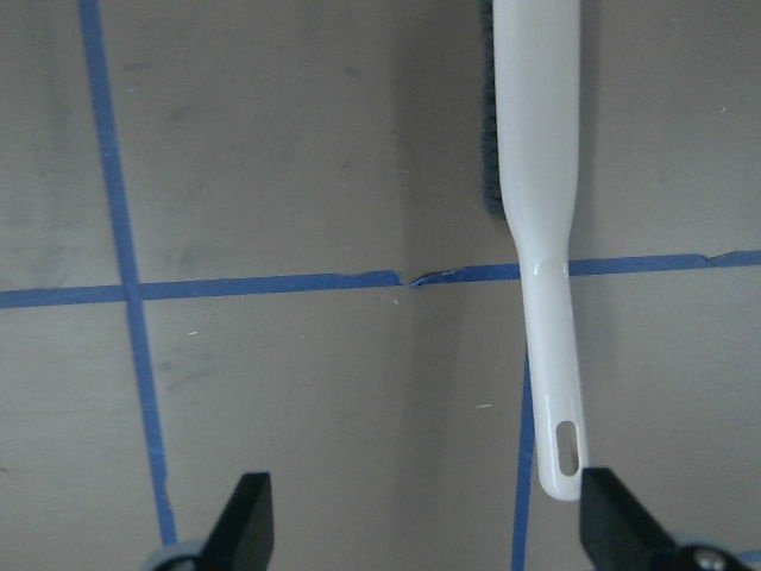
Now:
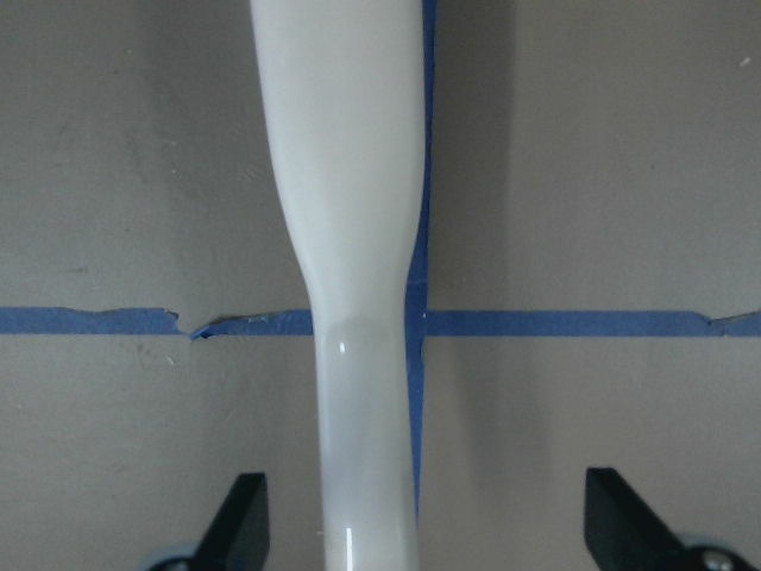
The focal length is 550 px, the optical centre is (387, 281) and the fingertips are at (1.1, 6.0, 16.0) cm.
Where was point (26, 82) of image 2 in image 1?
[326, 141]
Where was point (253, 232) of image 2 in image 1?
[449, 221]
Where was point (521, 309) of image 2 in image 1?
[602, 258]
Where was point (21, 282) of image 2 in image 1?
[311, 259]
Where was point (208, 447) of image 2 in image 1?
[416, 356]
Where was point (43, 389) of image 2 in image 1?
[317, 324]
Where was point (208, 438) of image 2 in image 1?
[416, 350]
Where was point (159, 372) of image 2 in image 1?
[389, 309]
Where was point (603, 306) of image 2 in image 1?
[647, 253]
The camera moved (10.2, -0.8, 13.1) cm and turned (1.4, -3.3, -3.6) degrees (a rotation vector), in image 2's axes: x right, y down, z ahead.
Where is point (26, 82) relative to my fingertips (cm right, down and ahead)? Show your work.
Match in image 1: (326, 141)
Lens distortion: small
Without the rotation = (326, 141) rotated by (-1.4, 3.3, 3.6) degrees = (367, 153)
Disparity in x = 367 - 26 = 341 px
Pixels from centre = 367 - 387 = -20 px
Depth = (focal length * move right - pixels from centre * move ahead) / disparity = (550 * 10.2 - (-20) * 13.1) / 341 = (5610 - (-262)) / 341 = 5872 / 341 = 17.2 cm
Right of the camera = (x - centre x) * depth / focal length = (26 - 387) * 17.2 / 550 = -11.3 cm
Down from the camera = (y - centre y) * depth / focal length = (82 - 281) * 17.2 / 550 = -6.2 cm
From the fingertips = (right, down, depth) - fingertips = (-11.3, -6.2, 17.2) - (1.1, 6.0, 16.0) = (-12.4, -12.2, 1.2) cm
Between the fingers? no
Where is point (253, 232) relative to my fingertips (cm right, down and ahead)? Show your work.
Match in image 1: (449, 221)
Lens distortion: small
Without the rotation = (449, 221) rotated by (-1.4, 3.3, 3.6) degrees = (484, 239)
Disparity in x = 484 - 253 = 231 px
Pixels from centre = 484 - 387 = 97 px
Depth = (focal length * move right - pixels from centre * move ahead) / disparity = (550 * 10.2 - 97 * 13.1) / 231 = (5610 - 1270.7) / 231 = 4339.3 / 231 = 18.8 cm
Right of the camera = (x - centre x) * depth / focal length = (253 - 387) * 18.8 / 550 = -4.6 cm
Down from the camera = (y - centre y) * depth / focal length = (232 - 281) * 18.8 / 550 = -1.7 cm
From the fingertips = (right, down, depth) - fingertips = (-4.6, -1.7, 18.8) - (1.1, 6.0, 16.0) = (-5.7, -7.7, 2.8) cm
Between the fingers? no
